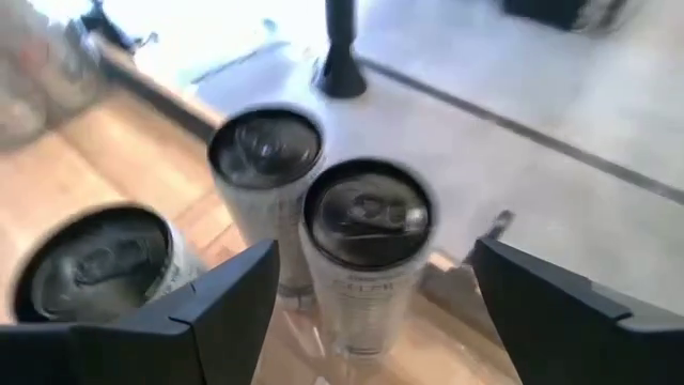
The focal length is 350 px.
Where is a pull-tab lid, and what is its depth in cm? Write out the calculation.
Pixel: (264, 148)
Endpoints: (210, 149), (320, 149)
Size in the image = 320 - 210 = 110 px
Actual size: about 5.1 cm
Depth = focal length * actual size / size in the image = 350 * 5.1 / 110 = 16.2 cm
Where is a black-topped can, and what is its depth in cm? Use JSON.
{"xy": [114, 260], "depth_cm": 13.0}
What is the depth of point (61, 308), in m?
0.120
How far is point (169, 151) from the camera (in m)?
0.384
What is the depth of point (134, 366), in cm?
4.5
